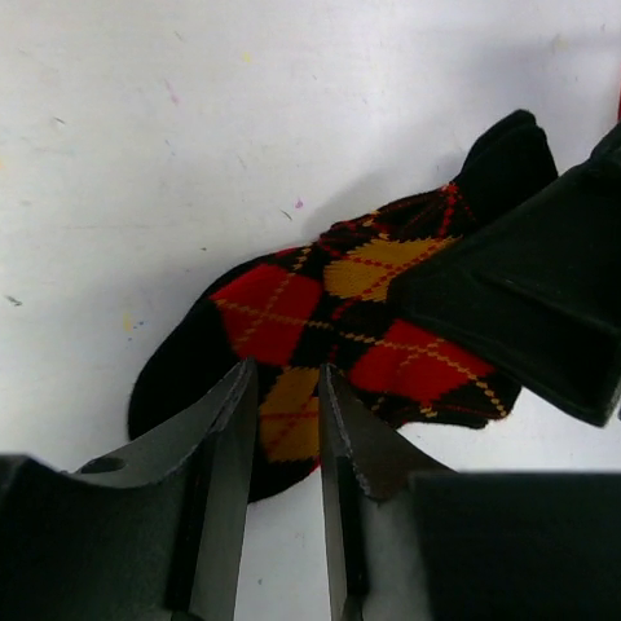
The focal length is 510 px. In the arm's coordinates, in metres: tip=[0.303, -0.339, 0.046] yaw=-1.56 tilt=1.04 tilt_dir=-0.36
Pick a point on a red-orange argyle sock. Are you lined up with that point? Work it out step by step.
Red-orange argyle sock: pixel (296, 309)
Where the gripper would land if lowered vertically: (267, 371)
Error right in the image: about 0.009 m
Error up in the image: about 0.020 m
Image right, in the arm's axes = (cos(yaw), sin(yaw)) = (cos(-1.56), sin(-1.56)) = (0.011, -1.000)
Image up, in the arm's axes = (-sin(yaw), cos(yaw)) = (1.000, 0.011)
Move = error right * image right + error up * image up = 0.009 * (0.011, -1.000) + 0.020 * (1.000, 0.011) = (0.020, -0.009) m
New position = tip + move = (0.303, -0.339) + (0.020, -0.009) = (0.323, -0.348) m
Distance to move = sqrt(0.020^2 + (-0.009)^2) = 0.022 m
Lined up (within 0.02 m)? 0.022 >= 0.02, so no
